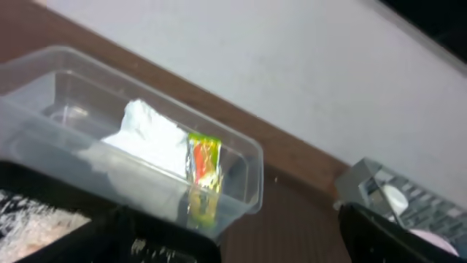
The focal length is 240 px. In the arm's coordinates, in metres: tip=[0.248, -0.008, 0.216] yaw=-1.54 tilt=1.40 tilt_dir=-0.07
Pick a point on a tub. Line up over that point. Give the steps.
Tub: at (241, 146)
Going straight down, the gripper lands: below the picture
Offset right in the picture ≈ 0.090 m
Offset up in the picture ≈ 0.232 m
Picture right, in the arm's axes = (cos(yaw), sin(yaw)) = (cos(-1.54), sin(-1.54)) = (0.031, -1.000)
Picture up, in the arm's axes = (-sin(yaw), cos(yaw)) = (1.000, 0.031)
Move = offset right × picture right + offset up × picture up = 0.090 × (0.031, -1.000) + 0.232 × (1.000, 0.031) = (0.235, -0.083) m
Goal = tip + move = (0.248, -0.008) + (0.235, -0.083) = (0.483, -0.091) m
Length of the move = √(0.235² + (-0.083)²) = 0.249 m
Lined up already (within 0.02 m)? 0.249 ≥ 0.02, so no
